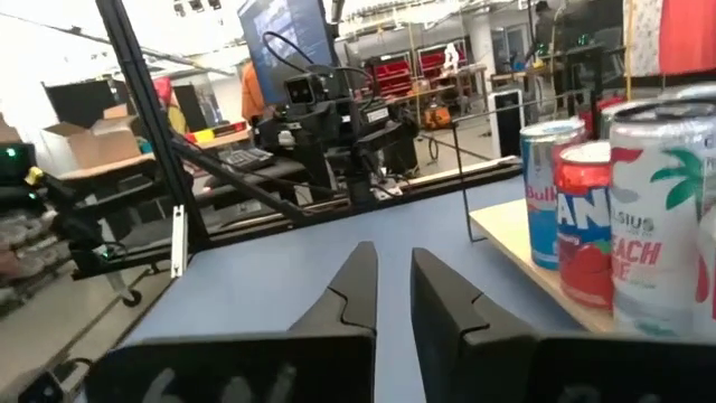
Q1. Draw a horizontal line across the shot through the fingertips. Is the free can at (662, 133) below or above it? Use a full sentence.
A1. The free can at (662, 133) appears above the fingertips in the shot.

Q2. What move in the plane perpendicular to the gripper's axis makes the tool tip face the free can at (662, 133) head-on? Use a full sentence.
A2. The move is 140 mm to the right and 25 mm up.

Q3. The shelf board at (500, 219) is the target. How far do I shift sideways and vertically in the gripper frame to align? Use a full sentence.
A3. It's 178 mm to the right and 137 mm down in the gripper's frame.

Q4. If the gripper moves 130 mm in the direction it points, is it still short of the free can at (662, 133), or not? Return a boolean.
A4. False

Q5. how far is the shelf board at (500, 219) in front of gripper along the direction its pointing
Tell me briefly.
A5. About 355 mm, forward only.

